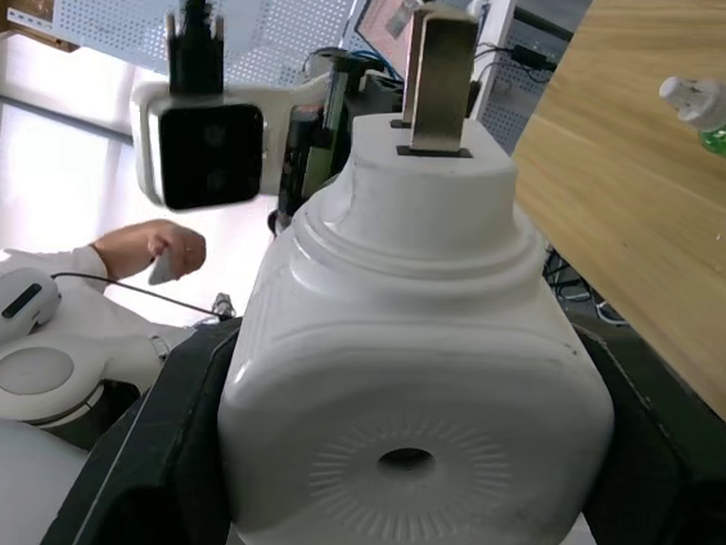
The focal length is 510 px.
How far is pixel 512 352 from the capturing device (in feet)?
0.209

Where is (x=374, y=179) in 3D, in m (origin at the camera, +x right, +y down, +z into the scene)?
(0.001, -0.012, 0.064)

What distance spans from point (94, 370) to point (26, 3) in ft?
4.888

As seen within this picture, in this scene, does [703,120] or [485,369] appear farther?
[703,120]

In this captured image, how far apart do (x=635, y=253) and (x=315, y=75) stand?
1.015 feet

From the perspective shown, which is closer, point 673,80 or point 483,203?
point 483,203

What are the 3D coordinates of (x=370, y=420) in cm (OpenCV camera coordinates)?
(0.1, 2.0, 6.7)

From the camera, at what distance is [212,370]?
74 mm

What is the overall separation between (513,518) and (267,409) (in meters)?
0.044

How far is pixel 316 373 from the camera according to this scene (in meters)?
0.062

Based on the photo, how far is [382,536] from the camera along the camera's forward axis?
0.264 ft

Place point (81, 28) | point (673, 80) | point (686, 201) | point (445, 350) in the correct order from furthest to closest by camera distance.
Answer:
point (81, 28) → point (686, 201) → point (673, 80) → point (445, 350)

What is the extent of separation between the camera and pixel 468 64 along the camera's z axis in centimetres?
6.6

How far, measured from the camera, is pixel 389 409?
0.218 ft

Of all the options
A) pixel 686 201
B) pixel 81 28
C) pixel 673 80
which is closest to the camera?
pixel 673 80

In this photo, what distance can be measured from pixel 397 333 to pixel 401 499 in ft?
0.101

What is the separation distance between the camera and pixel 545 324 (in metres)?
0.068

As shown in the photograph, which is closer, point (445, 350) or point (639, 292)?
point (445, 350)

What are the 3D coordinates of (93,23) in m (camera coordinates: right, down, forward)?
(-0.736, -0.678, 1.332)

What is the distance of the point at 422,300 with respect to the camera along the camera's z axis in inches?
2.53

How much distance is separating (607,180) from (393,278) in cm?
46.7

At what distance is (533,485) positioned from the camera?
0.242 ft

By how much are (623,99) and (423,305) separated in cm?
51.6
